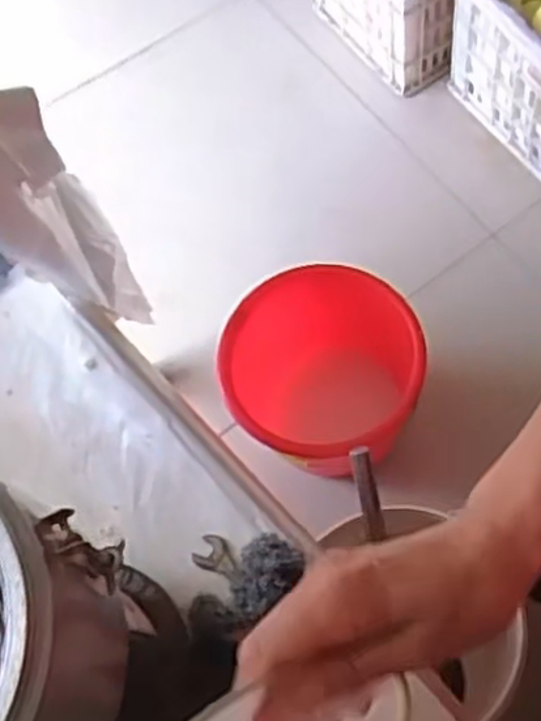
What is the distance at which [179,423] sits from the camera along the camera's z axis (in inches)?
37.69

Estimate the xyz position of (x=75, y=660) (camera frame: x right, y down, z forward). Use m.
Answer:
(-0.136, 0.218, 0.633)

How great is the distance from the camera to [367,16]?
1680 millimetres

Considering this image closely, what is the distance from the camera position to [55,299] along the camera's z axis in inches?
40.51

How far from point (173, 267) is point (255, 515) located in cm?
78.7

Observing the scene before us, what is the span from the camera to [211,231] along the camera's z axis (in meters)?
1.615

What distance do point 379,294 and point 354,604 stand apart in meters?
0.962

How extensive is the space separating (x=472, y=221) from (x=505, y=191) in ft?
0.281

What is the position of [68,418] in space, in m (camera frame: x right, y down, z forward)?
(-0.214, 0.066, 0.981)

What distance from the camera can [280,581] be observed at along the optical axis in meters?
0.794

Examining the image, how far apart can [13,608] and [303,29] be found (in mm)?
1567

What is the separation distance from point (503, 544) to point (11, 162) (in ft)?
2.385

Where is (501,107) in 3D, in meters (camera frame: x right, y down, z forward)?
(0.442, -0.480, 1.569)

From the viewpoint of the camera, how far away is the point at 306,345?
1245 millimetres

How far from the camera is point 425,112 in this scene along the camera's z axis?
1702mm

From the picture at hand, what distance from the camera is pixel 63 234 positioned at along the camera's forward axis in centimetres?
100.1

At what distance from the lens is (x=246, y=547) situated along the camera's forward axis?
849mm
